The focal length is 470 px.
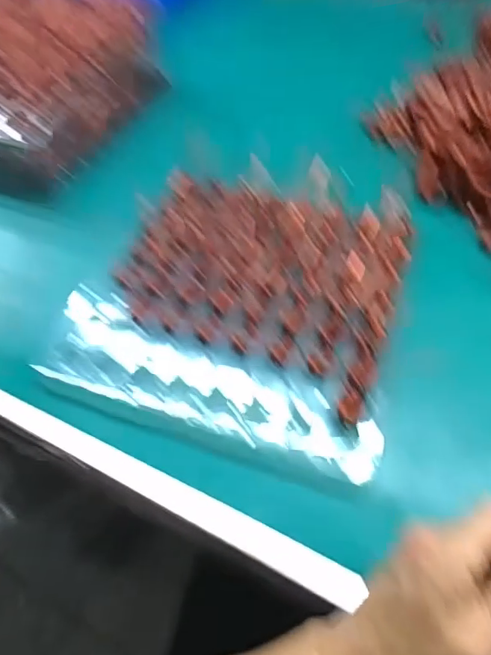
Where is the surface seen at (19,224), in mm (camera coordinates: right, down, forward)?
(-256, -116, 535)

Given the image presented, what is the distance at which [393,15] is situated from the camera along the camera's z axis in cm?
76.5

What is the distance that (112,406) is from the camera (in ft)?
1.253

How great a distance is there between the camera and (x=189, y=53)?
701 mm

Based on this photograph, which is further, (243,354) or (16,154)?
(16,154)

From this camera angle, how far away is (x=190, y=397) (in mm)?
383

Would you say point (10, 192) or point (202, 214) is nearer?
point (202, 214)

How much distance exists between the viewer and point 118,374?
1.300ft

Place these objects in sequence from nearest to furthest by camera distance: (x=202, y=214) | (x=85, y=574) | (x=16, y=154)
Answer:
(x=202, y=214) → (x=16, y=154) → (x=85, y=574)

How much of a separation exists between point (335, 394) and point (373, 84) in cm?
46.2

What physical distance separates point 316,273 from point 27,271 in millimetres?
294

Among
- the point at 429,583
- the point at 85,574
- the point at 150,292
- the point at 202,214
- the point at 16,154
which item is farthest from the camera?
the point at 85,574

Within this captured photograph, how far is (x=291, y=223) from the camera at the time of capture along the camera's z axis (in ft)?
1.556

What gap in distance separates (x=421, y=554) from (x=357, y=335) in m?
0.199

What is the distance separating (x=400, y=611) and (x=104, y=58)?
63.7 cm

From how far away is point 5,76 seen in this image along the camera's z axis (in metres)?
0.550

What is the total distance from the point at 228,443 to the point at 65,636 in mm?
846

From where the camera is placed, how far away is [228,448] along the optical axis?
0.362 meters

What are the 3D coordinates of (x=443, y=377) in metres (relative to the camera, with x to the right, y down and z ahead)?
(0.166, 0.042, 0.395)

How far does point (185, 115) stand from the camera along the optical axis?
623 millimetres

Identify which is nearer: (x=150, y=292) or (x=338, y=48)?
(x=150, y=292)

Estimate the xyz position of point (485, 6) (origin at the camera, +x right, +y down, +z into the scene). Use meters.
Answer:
(0.366, -0.489, 0.718)

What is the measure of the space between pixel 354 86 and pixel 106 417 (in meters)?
0.526
